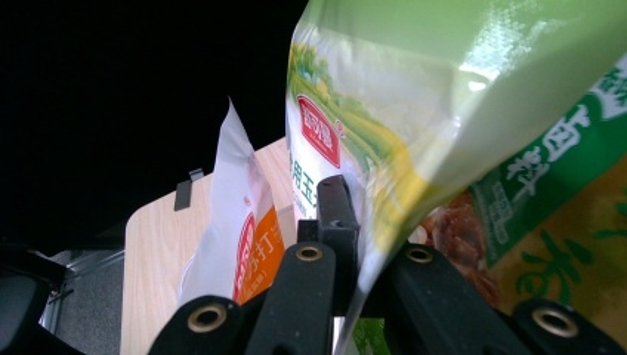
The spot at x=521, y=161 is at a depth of 169 millimeters.
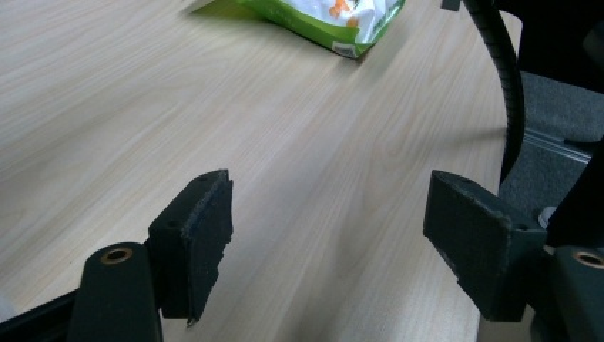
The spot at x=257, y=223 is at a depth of 173 millimeters.
